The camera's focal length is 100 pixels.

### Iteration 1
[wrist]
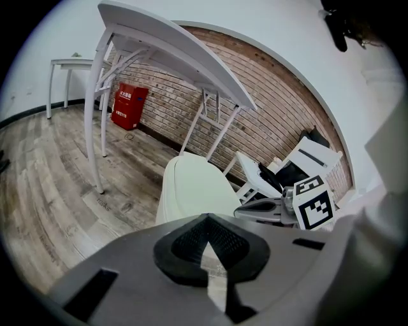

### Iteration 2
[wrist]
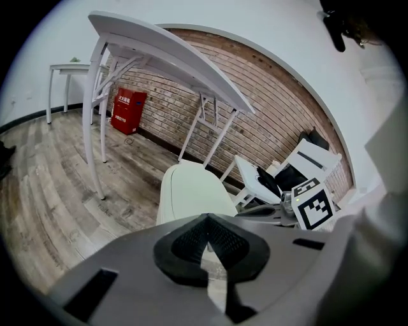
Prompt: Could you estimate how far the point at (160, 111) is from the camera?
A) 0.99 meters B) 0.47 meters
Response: A)

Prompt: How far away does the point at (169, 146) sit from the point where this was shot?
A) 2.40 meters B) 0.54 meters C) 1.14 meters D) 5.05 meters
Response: C)

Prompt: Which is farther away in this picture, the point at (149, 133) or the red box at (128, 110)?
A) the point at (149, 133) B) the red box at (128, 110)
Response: A)

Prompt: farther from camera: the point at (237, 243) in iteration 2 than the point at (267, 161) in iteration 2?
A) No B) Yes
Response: A)

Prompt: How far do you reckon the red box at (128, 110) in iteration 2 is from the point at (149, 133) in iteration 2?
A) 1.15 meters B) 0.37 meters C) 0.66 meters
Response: B)

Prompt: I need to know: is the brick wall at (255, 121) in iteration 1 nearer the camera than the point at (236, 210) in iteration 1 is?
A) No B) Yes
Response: A)

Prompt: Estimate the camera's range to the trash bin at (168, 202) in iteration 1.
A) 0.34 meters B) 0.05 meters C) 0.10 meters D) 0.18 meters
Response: D)

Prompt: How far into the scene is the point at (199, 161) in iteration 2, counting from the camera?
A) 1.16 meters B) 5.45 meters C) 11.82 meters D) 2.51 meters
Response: A)

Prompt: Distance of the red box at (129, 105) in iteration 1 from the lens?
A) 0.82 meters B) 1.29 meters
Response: A)

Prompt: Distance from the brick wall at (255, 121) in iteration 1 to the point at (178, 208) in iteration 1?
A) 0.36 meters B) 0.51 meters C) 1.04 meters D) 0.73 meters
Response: C)

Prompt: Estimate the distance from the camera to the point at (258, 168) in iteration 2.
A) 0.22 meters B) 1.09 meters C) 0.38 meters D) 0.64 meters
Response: D)

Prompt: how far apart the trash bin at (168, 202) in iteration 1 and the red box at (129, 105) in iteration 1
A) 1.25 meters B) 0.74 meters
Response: A)

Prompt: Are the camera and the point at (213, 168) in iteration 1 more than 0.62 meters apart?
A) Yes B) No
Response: B)

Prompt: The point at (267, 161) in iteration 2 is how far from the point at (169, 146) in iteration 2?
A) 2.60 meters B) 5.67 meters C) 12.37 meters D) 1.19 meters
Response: D)

